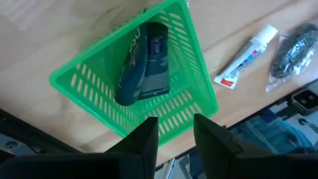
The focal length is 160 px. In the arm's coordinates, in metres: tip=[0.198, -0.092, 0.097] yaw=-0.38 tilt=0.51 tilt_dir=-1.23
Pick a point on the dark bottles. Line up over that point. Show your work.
Dark bottles: pixel (144, 64)
Where the gripper would land: (145, 65)
Offset right in the picture ~ -0.002 m
Offset up in the picture ~ 0.001 m
Picture right, in the arm's axes = (cos(yaw), sin(yaw)) = (cos(-0.38), sin(-0.38)) = (0.929, -0.371)
Picture up, in the arm's axes = (-sin(yaw), cos(yaw)) = (0.371, 0.929)
Move = offset right * picture right + offset up * picture up = -0.002 * (0.929, -0.371) + 0.001 * (0.371, 0.929) = (-0.001, 0.002) m
Target = tip + move = (0.198, -0.092) + (-0.001, 0.002) = (0.197, -0.090) m
Length of the move = sqrt((-0.001)**2 + 0.002**2) = 0.002 m
Already lined up (within 0.02 m)? 0.002 < 0.02, so yes
